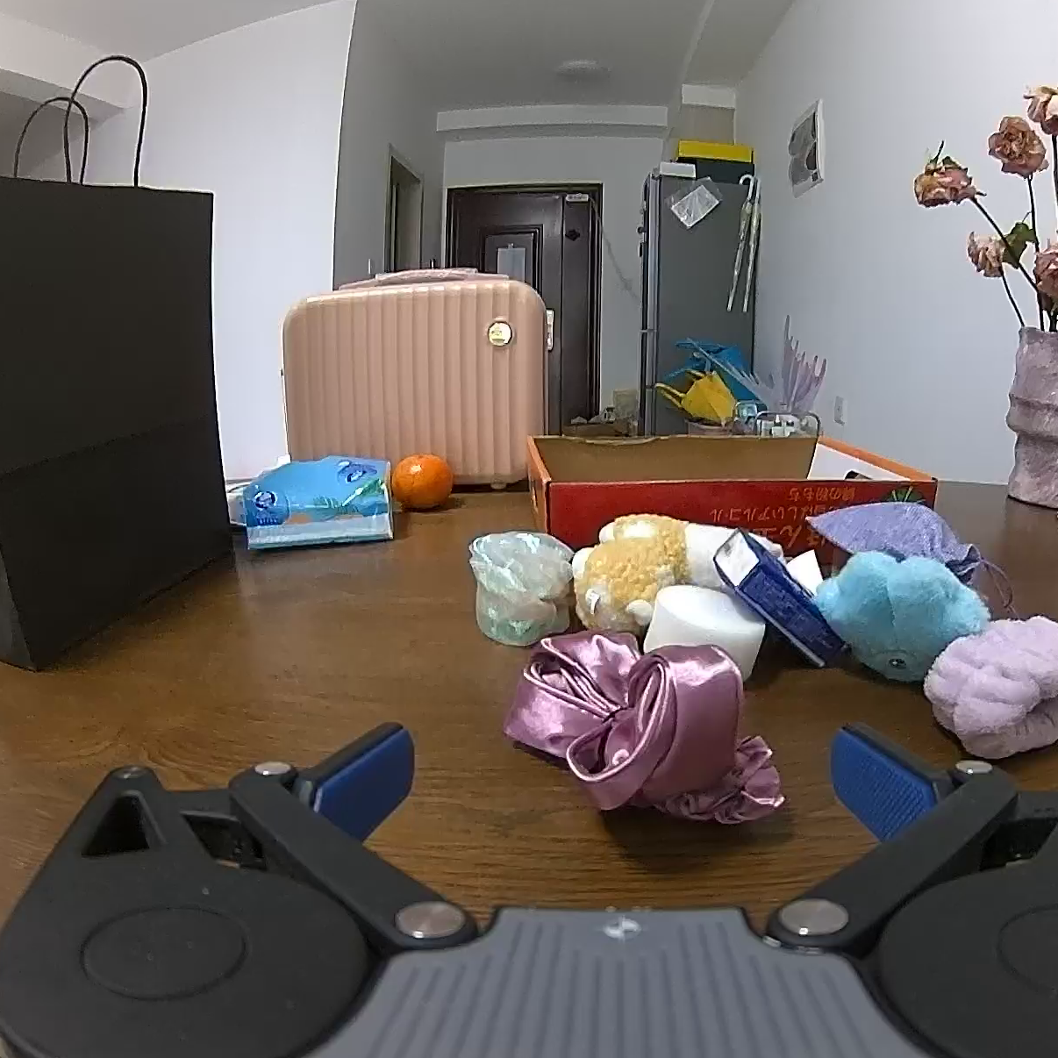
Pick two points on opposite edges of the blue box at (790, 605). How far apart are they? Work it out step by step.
Physical size ~ 9.1 cm
Opposite edges: (720, 545), (843, 651)
Size in pixels = sqrt((843 - 720)**2 + (651 - 545)**2) = 162 px
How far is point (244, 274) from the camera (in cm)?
242.9
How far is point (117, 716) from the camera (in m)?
0.267
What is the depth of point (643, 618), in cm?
34.8
